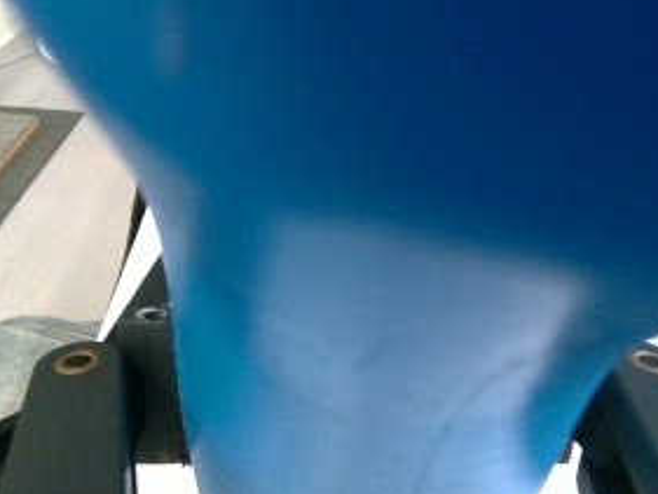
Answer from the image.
How far into the scene is the surface at (29, 434), counting from the camera? Roughly is fine.
That's 6 cm.
Figure out whether the surface at (17, 118) or the surface at (136, 408) is nearer the camera.
Looks like the surface at (136, 408).
What depth does the camera see the surface at (354, 438) at? Roughly is fine.
Estimated at 7 cm.
